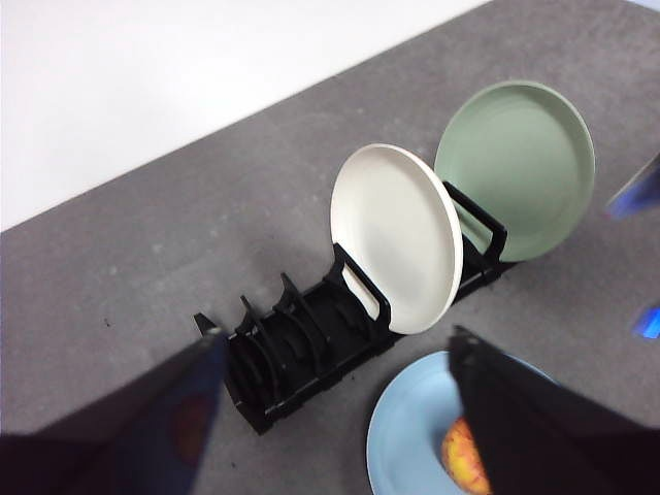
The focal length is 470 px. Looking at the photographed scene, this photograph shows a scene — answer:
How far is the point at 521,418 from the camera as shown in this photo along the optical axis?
0.299 feet

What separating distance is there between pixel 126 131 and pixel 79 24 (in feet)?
0.556

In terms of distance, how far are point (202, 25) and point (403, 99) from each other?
33.9 centimetres

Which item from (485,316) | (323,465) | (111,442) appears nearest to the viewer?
(111,442)

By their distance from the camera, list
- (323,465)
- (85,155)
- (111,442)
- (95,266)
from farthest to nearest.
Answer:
(85,155) > (95,266) > (323,465) > (111,442)

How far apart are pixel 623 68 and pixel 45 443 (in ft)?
3.032

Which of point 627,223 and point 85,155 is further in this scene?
point 85,155

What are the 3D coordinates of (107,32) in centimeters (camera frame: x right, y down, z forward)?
(-31.6, -29.7, 64.7)

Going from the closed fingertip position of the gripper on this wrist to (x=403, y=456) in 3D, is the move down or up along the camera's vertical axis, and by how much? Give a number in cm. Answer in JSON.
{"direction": "down", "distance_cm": 17.3}

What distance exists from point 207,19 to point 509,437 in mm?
757

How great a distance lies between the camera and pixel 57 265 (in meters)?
0.681

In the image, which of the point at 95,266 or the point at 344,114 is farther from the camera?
the point at 344,114

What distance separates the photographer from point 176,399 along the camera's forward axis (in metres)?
0.098

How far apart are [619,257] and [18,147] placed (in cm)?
81.8

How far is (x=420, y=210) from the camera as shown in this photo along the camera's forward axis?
1.537ft

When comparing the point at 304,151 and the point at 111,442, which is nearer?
the point at 111,442

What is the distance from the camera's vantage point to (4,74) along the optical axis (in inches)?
24.17

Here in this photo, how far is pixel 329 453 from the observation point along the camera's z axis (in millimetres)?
464

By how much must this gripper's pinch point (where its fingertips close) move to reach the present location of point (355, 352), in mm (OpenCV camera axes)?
(19, 86, 375)

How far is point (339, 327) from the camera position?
54.0 cm

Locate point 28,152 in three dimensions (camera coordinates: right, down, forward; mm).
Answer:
(-455, -141, 691)

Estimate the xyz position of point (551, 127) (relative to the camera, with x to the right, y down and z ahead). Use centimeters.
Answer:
(22.8, -12.9, 50.3)

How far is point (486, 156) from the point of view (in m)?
0.563

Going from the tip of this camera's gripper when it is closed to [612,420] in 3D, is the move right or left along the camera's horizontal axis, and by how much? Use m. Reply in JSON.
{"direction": "right", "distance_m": 0.048}

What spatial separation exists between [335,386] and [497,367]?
0.424 metres

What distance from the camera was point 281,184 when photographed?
0.723 metres

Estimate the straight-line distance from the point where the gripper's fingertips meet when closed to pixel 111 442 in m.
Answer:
0.067
